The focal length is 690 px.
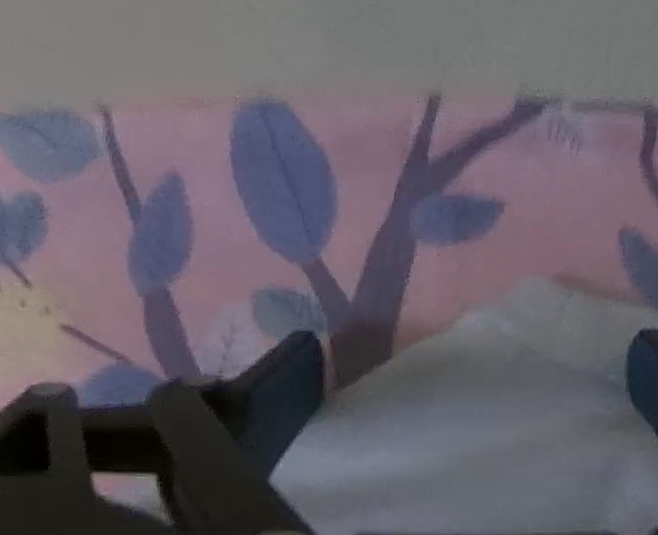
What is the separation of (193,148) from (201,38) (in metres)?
0.030

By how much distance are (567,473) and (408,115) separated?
102 millimetres

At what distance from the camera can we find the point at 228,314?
0.554ft

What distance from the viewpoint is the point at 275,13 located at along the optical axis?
0.163 metres

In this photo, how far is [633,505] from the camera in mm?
138

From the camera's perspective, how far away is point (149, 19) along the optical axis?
0.164 meters

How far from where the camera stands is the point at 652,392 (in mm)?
127

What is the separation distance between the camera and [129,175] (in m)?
0.182

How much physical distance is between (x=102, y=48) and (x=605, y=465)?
6.37 inches

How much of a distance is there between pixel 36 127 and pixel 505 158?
0.136 m

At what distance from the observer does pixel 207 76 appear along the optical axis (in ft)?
0.595

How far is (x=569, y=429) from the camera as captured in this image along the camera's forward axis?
0.150 metres

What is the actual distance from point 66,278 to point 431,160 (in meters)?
0.102

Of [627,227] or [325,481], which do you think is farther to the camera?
[627,227]

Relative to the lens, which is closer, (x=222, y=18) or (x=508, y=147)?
(x=222, y=18)

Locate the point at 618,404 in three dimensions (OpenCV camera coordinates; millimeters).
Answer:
(67, 34, 153)

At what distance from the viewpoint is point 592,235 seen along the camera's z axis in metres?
0.176

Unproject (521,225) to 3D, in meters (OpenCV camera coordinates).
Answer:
(0.050, -0.011, 0.177)

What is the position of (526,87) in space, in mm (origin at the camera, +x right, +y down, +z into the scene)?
(55, -50, 185)

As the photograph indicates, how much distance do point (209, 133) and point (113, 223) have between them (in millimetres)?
35

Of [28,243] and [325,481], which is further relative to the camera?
[28,243]
